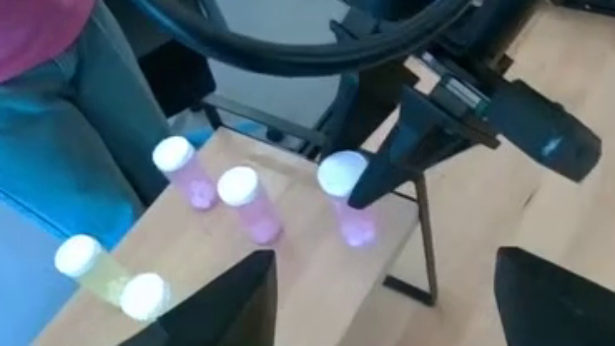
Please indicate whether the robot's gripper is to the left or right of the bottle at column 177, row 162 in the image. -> Right.
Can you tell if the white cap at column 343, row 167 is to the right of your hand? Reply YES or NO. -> NO.
